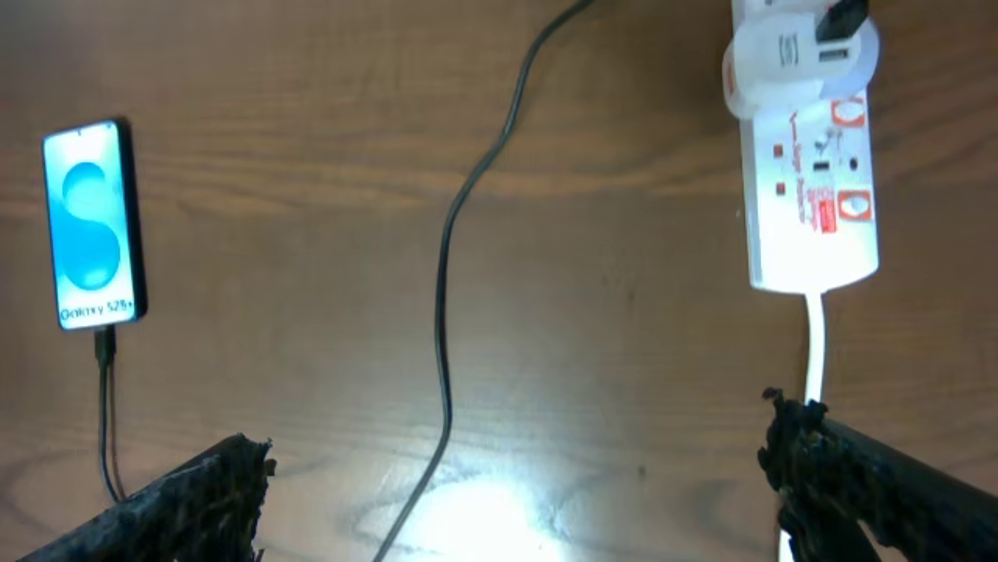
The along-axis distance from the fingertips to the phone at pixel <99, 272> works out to 28 cm.
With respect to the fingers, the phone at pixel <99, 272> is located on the left.
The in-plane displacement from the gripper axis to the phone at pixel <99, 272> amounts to 31 cm to the left and 8 cm down.
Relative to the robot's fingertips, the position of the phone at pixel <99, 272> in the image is higher.
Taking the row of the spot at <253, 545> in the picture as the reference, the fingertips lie above it.
